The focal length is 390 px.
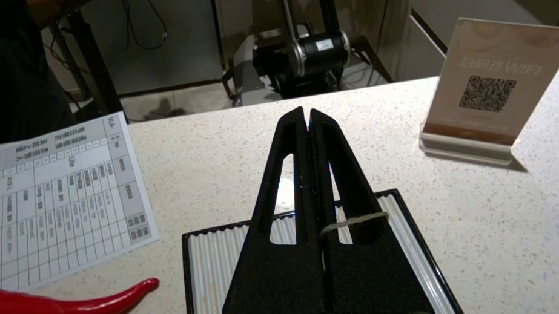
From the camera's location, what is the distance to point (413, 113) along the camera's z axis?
497mm

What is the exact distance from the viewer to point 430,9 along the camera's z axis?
1.28 metres

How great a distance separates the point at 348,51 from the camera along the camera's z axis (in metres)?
1.25

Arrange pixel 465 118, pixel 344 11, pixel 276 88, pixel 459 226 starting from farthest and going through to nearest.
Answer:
1. pixel 344 11
2. pixel 276 88
3. pixel 465 118
4. pixel 459 226

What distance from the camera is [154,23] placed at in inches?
68.89

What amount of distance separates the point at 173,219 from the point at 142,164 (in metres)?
0.09

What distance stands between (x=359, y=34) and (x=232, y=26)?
24.33 inches

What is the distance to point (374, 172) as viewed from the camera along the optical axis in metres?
0.43

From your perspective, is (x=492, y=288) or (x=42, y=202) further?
(x=42, y=202)

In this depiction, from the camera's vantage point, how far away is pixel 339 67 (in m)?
1.27

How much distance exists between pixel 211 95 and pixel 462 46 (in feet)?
5.43

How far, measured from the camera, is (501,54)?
0.37m

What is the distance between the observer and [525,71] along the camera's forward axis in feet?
1.23

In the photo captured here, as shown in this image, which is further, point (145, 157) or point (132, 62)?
point (132, 62)

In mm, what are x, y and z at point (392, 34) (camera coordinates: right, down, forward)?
(459, -500, 1575)

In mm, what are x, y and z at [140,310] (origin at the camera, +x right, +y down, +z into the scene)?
(-122, 135, 345)

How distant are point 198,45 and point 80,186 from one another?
1.58 meters

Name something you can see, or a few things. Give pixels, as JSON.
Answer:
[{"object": "thin string", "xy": [354, 220]}]
